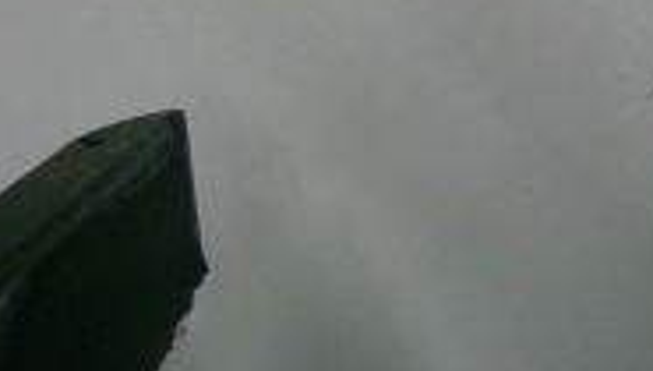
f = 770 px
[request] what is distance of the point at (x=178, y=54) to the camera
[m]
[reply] Roughly 0.137 m from the viewpoint.
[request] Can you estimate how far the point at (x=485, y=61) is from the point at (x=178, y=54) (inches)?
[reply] It's about 2.1 in.
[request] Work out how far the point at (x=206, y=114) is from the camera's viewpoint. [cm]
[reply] Maybe 13.3 cm.
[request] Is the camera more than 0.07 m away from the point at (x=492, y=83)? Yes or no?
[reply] Yes
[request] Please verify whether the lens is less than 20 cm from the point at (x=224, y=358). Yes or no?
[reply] Yes
